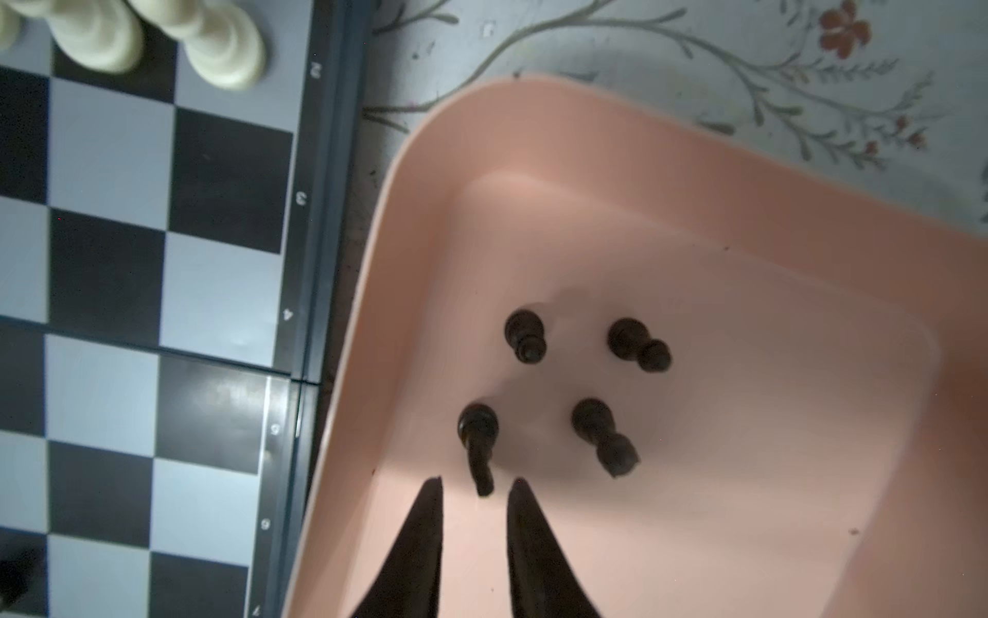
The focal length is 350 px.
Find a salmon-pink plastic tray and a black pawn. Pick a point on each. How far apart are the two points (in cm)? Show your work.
Salmon-pink plastic tray: pixel (804, 494), depth ≈ 11.8 cm
Black pawn: pixel (633, 344), depth ≈ 9.9 cm
Difference in the image plane ≈ 8.4 cm
Depth difference = 11.8 - 9.9 = 1.9 cm
Distance = √(difference in the image plane² + depth difference²) = √(8.4² + 1.9²) = 8.6 cm
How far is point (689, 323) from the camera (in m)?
0.11
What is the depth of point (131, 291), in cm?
8.5
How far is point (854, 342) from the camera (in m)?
0.11
